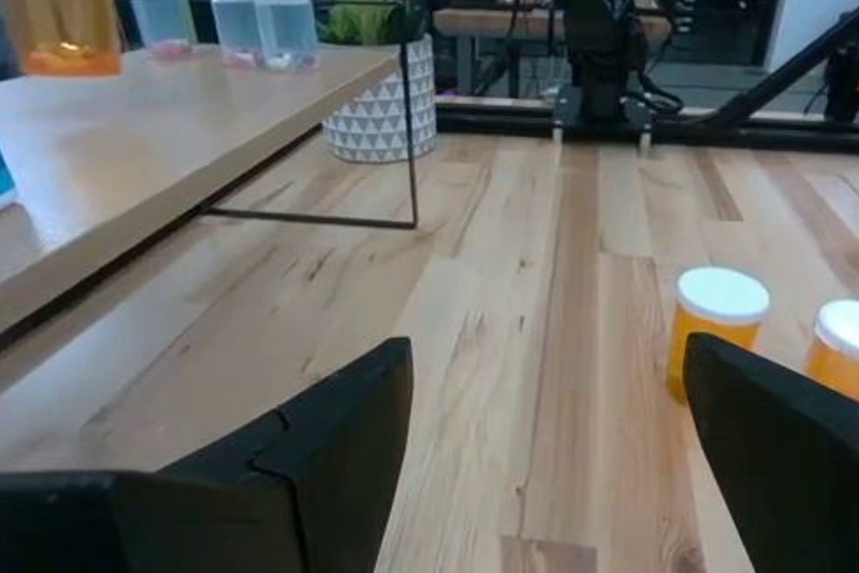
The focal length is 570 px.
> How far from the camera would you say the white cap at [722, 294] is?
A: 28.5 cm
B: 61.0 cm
A
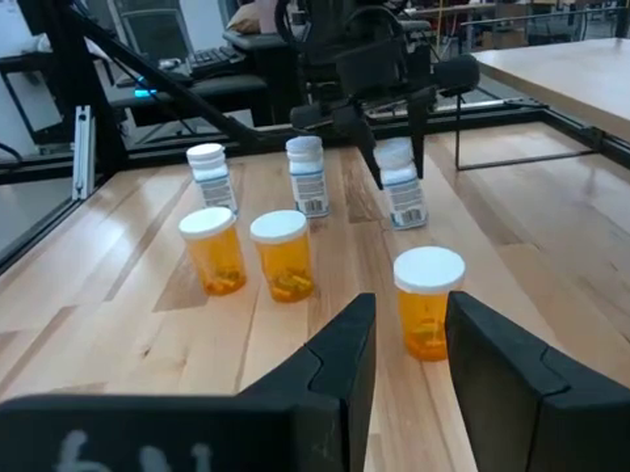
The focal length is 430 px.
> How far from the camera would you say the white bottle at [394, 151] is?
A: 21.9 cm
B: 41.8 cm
B
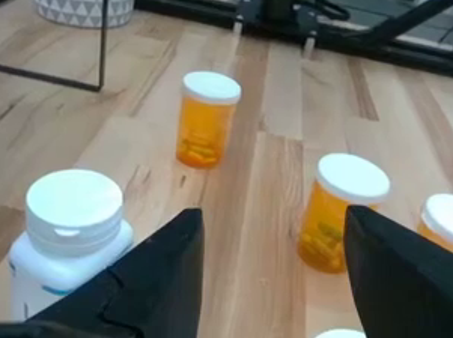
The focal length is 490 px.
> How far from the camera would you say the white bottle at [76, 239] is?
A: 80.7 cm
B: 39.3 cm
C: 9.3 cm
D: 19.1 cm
D
